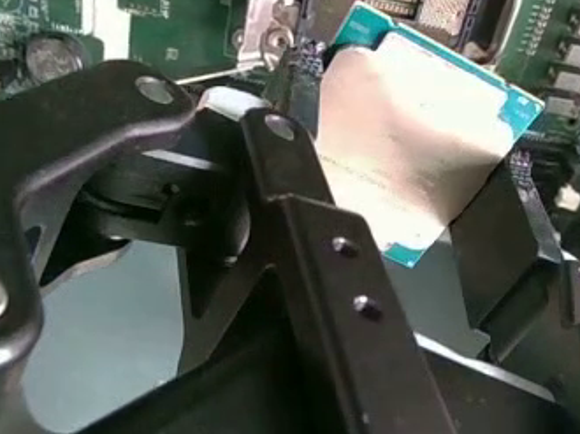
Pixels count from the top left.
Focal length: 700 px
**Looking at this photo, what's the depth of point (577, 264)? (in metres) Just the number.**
0.123

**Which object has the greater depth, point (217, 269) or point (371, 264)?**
point (217, 269)

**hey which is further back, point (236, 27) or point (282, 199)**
point (236, 27)

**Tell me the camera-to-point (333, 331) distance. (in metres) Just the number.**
0.074

